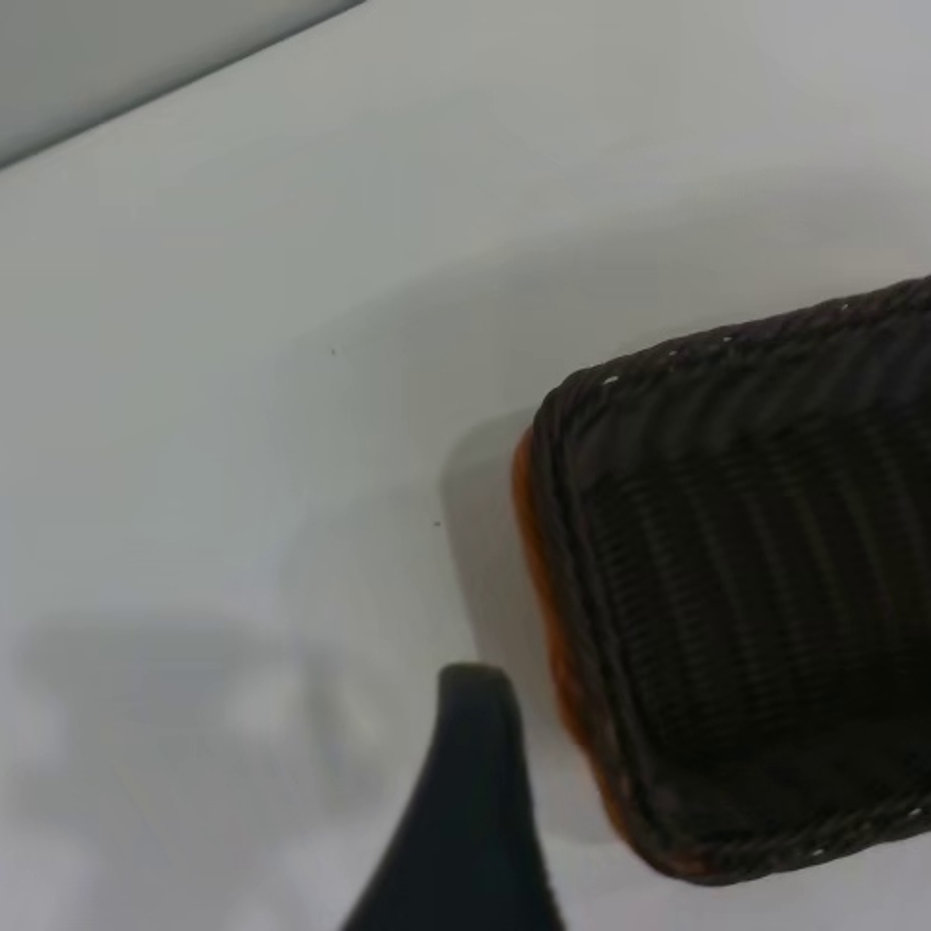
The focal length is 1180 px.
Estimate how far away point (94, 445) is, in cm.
57.9
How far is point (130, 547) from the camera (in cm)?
57.2
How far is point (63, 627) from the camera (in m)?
0.562
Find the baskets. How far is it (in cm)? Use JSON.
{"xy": [774, 604], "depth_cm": 53.3}
